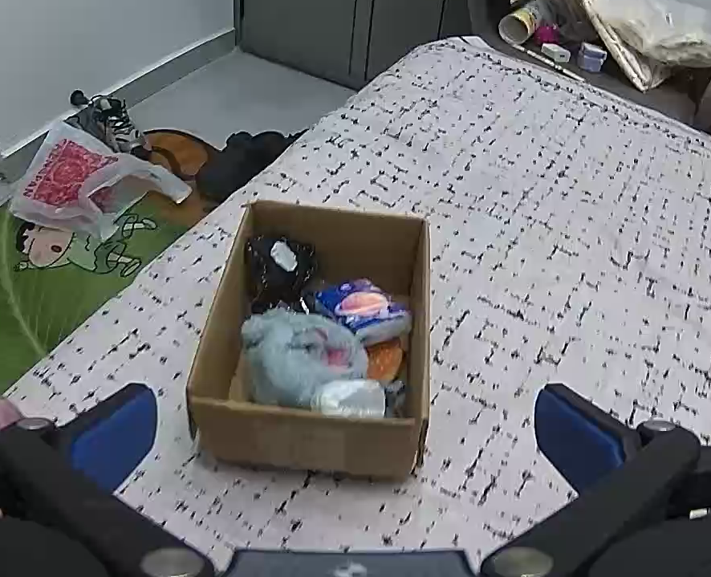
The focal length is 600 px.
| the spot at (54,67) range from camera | 131.0 centimetres |
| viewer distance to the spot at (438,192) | 67.8 centimetres |
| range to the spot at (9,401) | 44.1 centimetres |
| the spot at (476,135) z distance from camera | 76.1 centimetres |
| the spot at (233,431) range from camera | 39.3 centimetres |
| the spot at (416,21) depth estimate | 152.0 centimetres |
